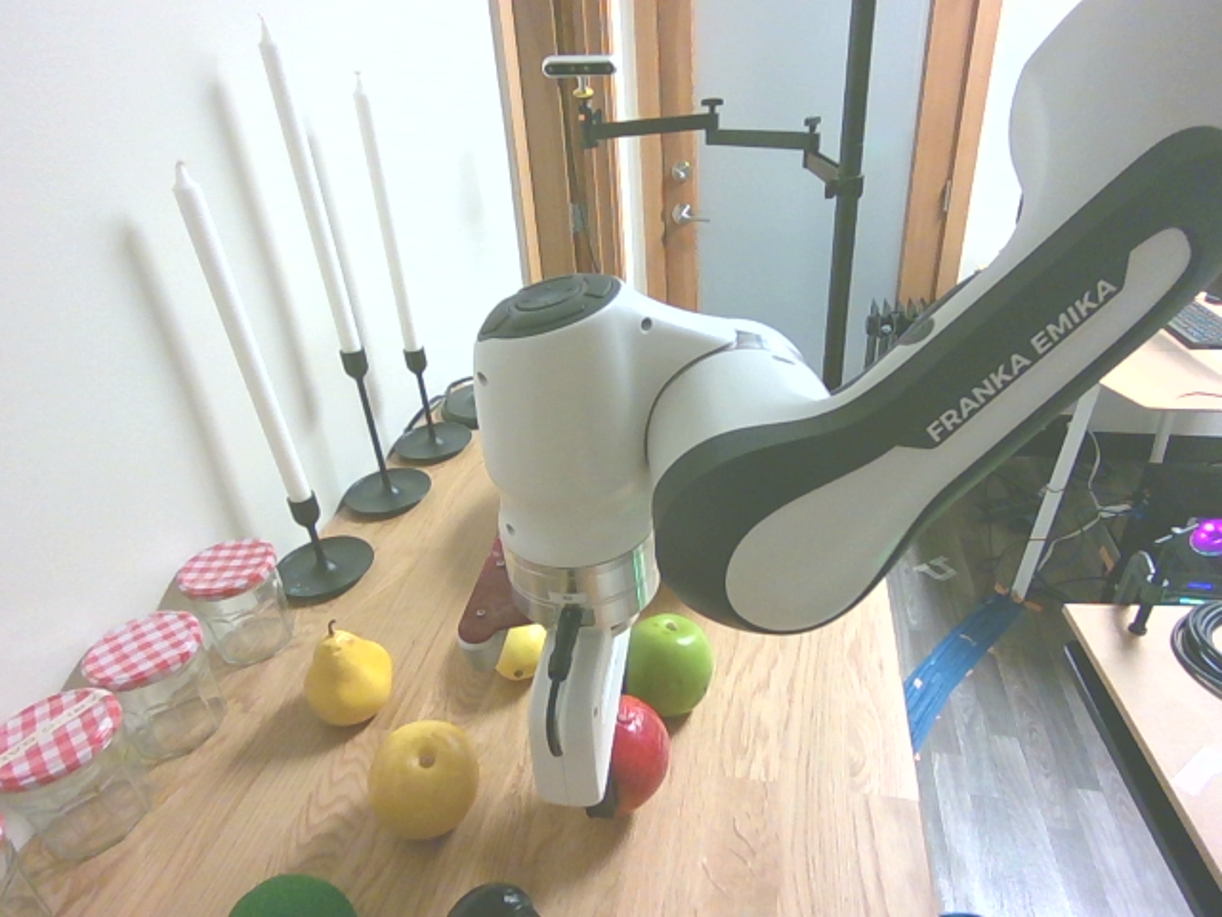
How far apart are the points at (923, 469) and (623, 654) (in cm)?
24.9
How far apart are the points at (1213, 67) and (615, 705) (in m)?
0.40
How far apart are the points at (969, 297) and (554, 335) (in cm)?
16.5
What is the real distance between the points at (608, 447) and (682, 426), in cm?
4.2
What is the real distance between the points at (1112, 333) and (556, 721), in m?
0.28
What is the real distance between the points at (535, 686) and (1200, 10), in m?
0.39
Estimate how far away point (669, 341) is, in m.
0.36
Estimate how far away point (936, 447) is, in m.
0.28
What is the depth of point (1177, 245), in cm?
26.9
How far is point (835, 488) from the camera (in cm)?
28.0
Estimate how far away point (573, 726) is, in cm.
37.7
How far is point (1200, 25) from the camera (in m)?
0.28
